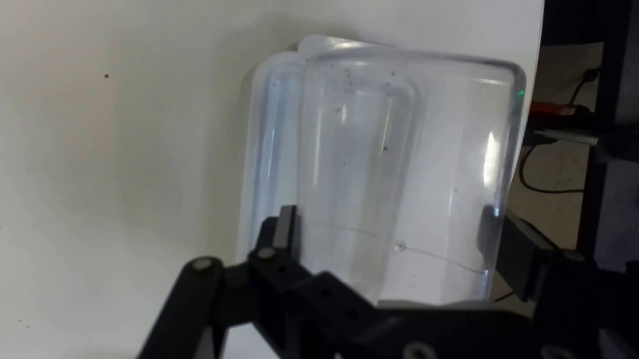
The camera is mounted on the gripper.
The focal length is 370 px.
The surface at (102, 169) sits twenty-one centimetres from the camera.
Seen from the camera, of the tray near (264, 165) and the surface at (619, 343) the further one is the tray near (264, 165).
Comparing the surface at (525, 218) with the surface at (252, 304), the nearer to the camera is the surface at (252, 304).
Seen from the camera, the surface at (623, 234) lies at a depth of twenty-six centimetres.
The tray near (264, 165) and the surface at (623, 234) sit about twenty-six centimetres from each other.
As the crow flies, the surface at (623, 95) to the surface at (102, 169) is thirty-two centimetres.
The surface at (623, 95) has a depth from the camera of twenty-three centimetres.
